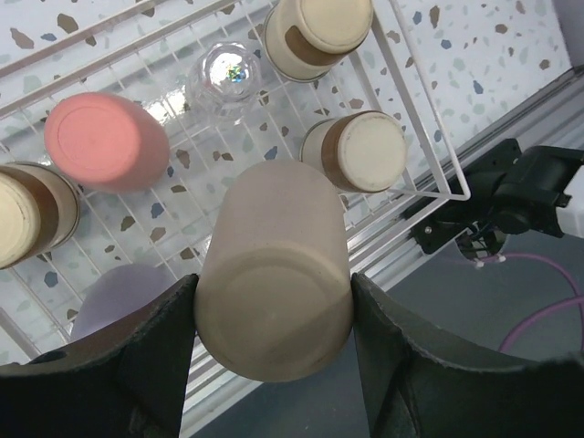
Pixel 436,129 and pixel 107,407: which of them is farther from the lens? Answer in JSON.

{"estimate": "pixel 436,129"}

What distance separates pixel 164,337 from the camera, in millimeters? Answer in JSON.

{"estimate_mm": 100}

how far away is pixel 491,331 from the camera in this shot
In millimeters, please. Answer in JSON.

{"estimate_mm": 529}

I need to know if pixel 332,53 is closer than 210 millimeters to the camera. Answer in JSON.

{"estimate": false}

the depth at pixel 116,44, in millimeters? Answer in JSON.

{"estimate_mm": 338}

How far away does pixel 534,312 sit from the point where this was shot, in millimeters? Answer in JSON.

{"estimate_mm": 550}

